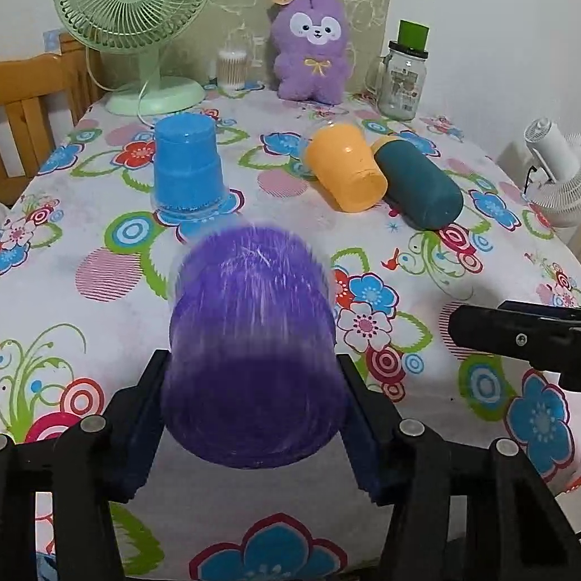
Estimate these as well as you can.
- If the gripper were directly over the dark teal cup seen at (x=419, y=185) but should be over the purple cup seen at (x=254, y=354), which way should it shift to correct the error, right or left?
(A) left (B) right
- A
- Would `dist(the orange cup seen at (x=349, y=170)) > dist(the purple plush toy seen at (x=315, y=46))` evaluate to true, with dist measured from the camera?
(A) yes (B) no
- B
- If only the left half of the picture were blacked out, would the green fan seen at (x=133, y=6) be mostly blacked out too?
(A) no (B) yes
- B
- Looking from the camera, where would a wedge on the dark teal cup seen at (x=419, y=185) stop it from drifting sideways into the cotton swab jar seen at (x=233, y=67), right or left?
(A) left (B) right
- A
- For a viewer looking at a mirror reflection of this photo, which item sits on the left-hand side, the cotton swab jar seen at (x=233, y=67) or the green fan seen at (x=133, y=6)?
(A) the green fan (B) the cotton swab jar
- B
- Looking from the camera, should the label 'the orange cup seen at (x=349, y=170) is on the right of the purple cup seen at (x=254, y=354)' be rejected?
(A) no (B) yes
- A
